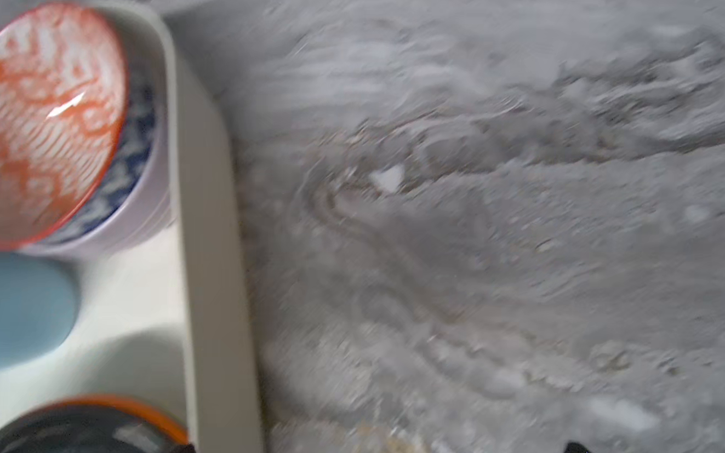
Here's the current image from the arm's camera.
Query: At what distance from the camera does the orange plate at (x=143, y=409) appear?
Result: 184 mm
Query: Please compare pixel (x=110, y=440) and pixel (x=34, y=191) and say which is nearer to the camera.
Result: Pixel (x=110, y=440)
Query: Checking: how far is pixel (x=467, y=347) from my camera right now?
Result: 204 mm
